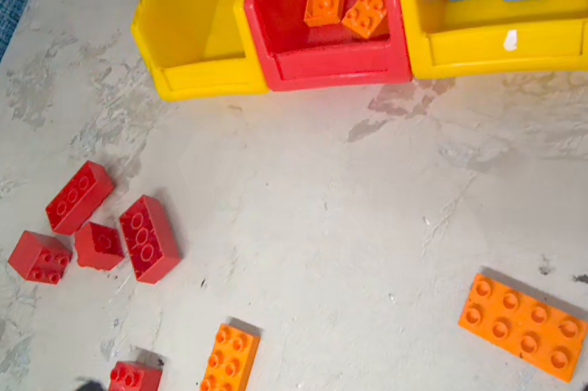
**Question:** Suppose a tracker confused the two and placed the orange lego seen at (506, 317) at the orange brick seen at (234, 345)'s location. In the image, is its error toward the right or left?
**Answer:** left

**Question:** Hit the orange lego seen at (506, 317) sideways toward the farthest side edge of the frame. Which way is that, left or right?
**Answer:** left

